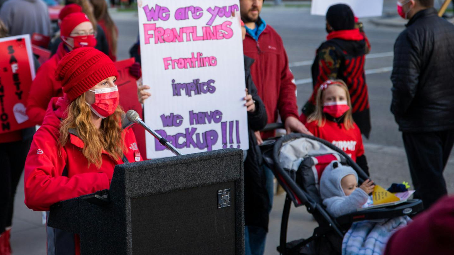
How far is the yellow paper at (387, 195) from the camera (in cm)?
363.7
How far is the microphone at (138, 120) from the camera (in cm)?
300.4
